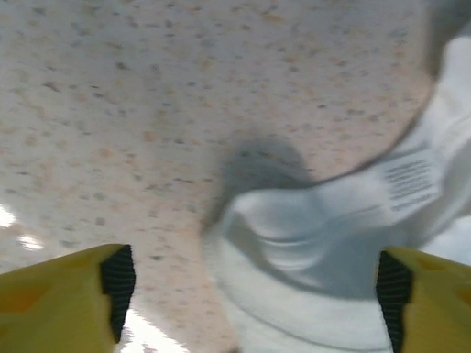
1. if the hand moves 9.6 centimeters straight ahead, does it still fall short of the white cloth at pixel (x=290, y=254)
Nope
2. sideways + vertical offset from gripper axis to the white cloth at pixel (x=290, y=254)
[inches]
0.7 inches to the right, 2.1 inches down
